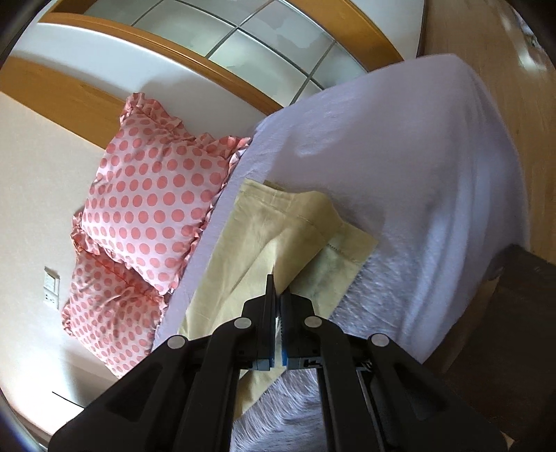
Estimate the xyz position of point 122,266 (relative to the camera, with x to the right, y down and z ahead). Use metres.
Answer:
(-0.503, 0.129, 0.554)

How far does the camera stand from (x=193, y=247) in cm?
46.2

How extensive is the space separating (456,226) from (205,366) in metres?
0.115

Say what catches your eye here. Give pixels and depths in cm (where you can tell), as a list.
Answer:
- hems (312, 222): 12.7 cm
- pant leg (278, 236)

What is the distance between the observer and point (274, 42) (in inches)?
34.14

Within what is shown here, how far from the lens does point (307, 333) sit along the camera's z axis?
0.244 ft

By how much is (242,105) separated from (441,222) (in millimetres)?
705

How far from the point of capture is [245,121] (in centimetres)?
64.6

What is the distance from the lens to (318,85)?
108.1 centimetres

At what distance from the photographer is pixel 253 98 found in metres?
0.625

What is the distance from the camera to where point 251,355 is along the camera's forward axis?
0.067m

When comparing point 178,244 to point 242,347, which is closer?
point 242,347

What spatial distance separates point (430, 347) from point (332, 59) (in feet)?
4.974

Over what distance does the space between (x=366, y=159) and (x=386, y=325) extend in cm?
11.3

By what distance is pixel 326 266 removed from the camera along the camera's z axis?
0.129m

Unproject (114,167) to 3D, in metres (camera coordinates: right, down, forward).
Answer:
(-0.417, -0.151, 0.417)

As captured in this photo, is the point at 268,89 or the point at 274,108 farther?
the point at 268,89

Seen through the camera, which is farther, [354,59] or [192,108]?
[354,59]
